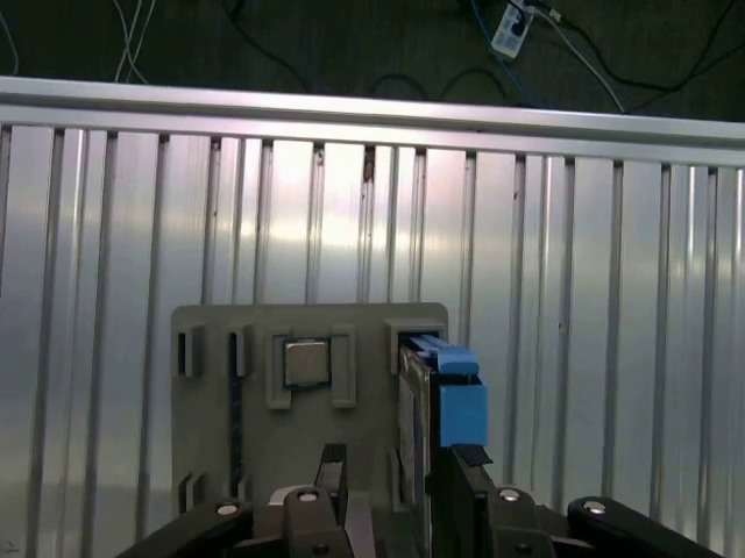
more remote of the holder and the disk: the holder
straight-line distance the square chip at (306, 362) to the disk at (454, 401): 0.161 metres
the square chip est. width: 0.032 metres
